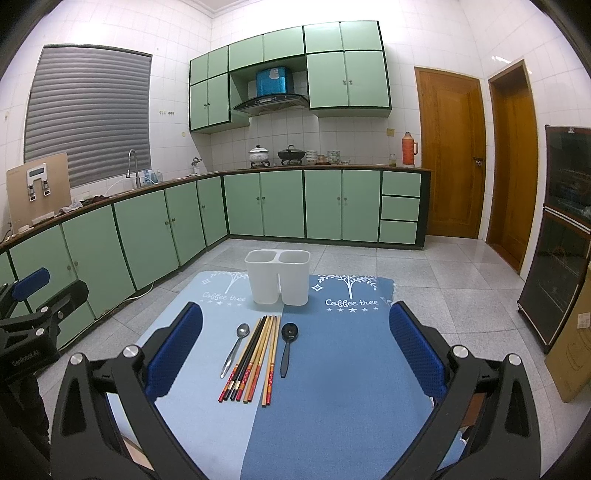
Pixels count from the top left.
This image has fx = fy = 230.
- Is the width of the white two-compartment utensil holder at pixel (278, 277) greater than 10 in? Answer yes or no.
= no
- What is the camera-frame offset (left/right, up/down, forward/back) of the white two-compartment utensil holder at pixel (278, 277) relative to the metal spoon at pixel (235, 347)? (in inches) Positive means right and up and forward.
= [+3.2, +5.1, +5.0]
